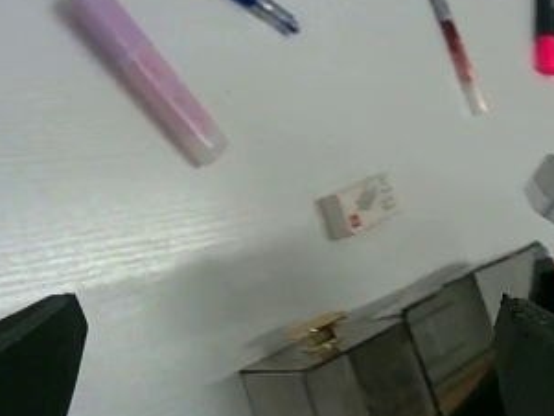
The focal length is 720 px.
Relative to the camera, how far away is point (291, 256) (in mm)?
460

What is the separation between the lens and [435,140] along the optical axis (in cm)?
56.7

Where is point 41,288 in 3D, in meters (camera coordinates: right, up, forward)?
(-0.117, -0.040, 0.363)

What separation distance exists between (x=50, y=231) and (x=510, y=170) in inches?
16.03

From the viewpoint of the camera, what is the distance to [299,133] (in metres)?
0.482

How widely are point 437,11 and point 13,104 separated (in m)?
0.365

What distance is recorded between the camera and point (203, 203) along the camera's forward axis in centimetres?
42.8

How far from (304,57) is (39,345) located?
39.3cm

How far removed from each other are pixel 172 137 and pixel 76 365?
0.924 ft

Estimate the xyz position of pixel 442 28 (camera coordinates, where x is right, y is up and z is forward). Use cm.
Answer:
(13.8, 14.9, 59.7)

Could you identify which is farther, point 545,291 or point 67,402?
point 545,291

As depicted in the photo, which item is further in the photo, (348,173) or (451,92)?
(451,92)

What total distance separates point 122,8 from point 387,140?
21.9 cm

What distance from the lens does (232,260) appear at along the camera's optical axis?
43.3 cm

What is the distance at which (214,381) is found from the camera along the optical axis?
411mm

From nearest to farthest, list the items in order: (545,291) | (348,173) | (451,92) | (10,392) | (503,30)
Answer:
1. (10,392)
2. (545,291)
3. (348,173)
4. (451,92)
5. (503,30)

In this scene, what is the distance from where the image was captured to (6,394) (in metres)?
0.117

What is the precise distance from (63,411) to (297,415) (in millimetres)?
314

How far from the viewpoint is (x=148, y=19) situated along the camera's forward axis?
429mm

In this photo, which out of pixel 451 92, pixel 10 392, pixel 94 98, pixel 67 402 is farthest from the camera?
pixel 451 92

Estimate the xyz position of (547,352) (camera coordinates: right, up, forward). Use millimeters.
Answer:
(44, -23, 113)

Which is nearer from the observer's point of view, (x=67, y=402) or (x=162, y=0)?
(x=67, y=402)

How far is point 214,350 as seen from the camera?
1.360ft
